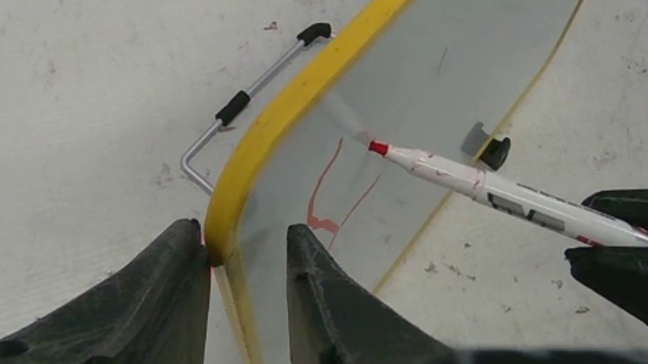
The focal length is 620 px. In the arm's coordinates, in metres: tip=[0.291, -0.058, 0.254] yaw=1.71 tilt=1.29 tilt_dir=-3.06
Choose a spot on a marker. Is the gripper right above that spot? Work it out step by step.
Marker: at (595, 228)
Where the gripper would land: (243, 234)
Gap right in the image ≈ 0.107 m
Gap up in the image ≈ 0.011 m
Image right, in the arm's axes = (cos(yaw), sin(yaw)) = (cos(1.71), sin(1.71)) = (-0.139, 0.990)
Image up, in the arm's axes = (-sin(yaw), cos(yaw)) = (-0.990, -0.139)
Move = gap right × image right + gap up × image up = 0.107 × (-0.139, 0.990) + 0.011 × (-0.990, -0.139) = (-0.026, 0.104) m
New position = tip + move = (0.291, -0.058) + (-0.026, 0.104) = (0.265, 0.046) m
Length of the move = √((-0.026)² + 0.104²) = 0.107 m
Lined up (within 0.02 m)? 0.107 ≥ 0.02, so no
